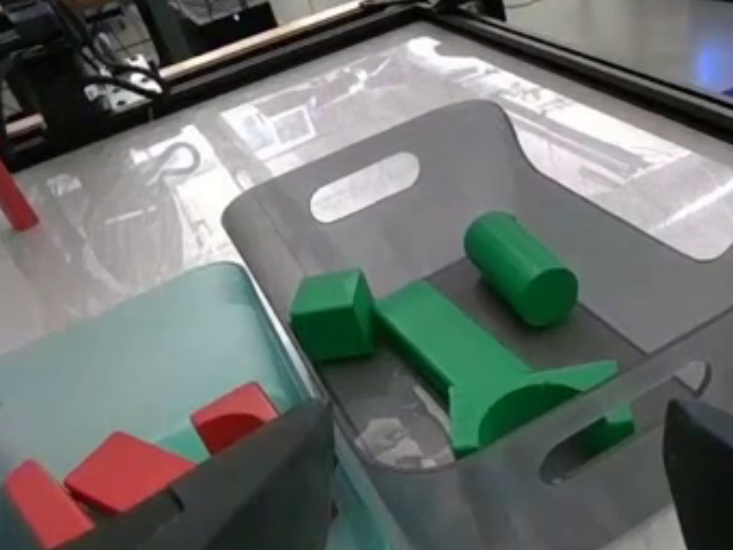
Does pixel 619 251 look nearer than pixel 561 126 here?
Yes

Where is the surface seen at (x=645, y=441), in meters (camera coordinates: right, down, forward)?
(0.081, 0.048, 0.195)

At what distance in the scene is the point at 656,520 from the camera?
0.218 metres

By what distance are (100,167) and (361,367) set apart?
41.9cm

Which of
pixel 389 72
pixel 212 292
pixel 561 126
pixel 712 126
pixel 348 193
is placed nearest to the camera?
pixel 212 292

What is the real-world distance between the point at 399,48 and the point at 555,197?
448 mm

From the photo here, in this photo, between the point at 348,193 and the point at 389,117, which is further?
the point at 389,117

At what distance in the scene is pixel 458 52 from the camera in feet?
2.119

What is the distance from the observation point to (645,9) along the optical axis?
110.75 inches

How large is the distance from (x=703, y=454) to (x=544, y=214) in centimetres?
23.1

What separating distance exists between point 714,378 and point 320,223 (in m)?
0.193

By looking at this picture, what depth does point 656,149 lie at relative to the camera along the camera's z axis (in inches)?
16.21

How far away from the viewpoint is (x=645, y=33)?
8.604 feet

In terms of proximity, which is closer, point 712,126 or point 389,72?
point 712,126

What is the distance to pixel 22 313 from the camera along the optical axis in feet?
1.514

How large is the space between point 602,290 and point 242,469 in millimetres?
236

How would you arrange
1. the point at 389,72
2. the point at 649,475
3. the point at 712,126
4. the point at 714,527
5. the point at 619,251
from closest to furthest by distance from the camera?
the point at 714,527 < the point at 649,475 < the point at 619,251 < the point at 712,126 < the point at 389,72

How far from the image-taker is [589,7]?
300.6 centimetres

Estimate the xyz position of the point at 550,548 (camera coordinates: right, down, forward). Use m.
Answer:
(0.055, 0.082, 0.202)

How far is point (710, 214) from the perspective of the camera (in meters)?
0.345

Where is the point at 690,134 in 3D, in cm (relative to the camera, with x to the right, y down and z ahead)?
(19.9, -8.6, 41.5)

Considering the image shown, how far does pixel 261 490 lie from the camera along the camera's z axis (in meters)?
0.073

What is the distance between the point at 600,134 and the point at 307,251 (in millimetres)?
225
